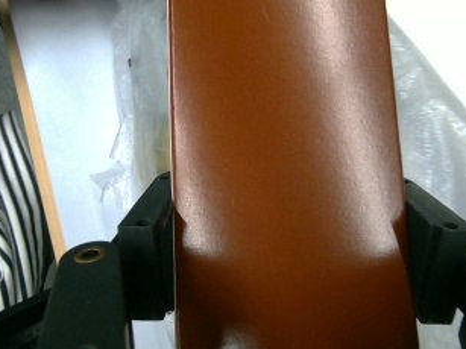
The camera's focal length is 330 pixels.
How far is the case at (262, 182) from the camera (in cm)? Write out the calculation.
Physical span: about 5.8 cm
Edges: (173, 185), (403, 178)
Span in pixels = sqrt((403 - 173)^2 + (185 - 178)^2) = 230 px
Distance = focal length * physical span / span in pixels = 330 * 5.8 / 230 = 8.3 cm
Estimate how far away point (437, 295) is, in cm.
7.6
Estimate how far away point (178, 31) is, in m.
0.087
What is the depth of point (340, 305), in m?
0.079
